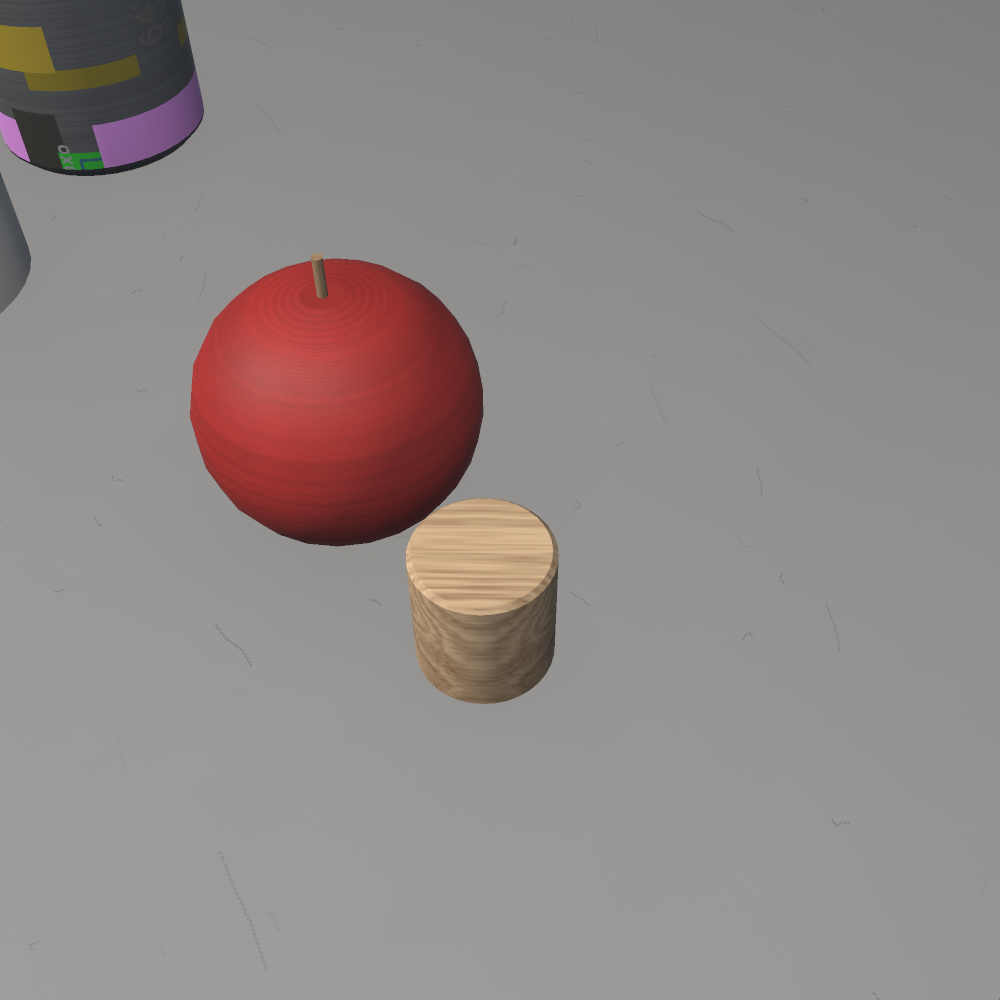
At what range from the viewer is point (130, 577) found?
0.924 feet

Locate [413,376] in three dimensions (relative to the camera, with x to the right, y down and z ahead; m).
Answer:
(-0.019, -0.027, 0.249)

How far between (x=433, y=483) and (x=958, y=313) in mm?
189

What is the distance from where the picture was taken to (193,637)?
26.9 cm

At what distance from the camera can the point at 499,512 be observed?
0.811 feet

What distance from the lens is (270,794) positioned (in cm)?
24.1

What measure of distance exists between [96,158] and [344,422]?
21.9cm

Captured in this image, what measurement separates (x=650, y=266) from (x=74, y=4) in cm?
20.4

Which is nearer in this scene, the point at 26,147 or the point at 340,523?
the point at 340,523

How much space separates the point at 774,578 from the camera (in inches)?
11.00

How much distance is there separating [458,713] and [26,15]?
0.27m

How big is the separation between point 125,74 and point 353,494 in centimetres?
21.9

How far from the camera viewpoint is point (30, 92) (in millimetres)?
382

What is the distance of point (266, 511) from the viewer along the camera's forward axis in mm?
258

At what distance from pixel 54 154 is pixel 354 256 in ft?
0.39

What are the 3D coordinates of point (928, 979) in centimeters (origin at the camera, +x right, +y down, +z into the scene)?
(8.1, 9.1, 21.3)

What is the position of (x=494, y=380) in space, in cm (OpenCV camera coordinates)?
(-0.2, -3.5, 33.1)

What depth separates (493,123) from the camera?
1.417 ft

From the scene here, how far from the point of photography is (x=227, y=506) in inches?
11.72

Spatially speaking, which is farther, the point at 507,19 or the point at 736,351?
the point at 507,19

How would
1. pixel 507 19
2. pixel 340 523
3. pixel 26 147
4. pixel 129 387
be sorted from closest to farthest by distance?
pixel 340 523 → pixel 129 387 → pixel 26 147 → pixel 507 19

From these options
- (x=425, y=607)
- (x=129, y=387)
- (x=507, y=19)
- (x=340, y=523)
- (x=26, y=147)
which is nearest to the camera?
(x=425, y=607)

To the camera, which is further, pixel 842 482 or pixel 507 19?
pixel 507 19
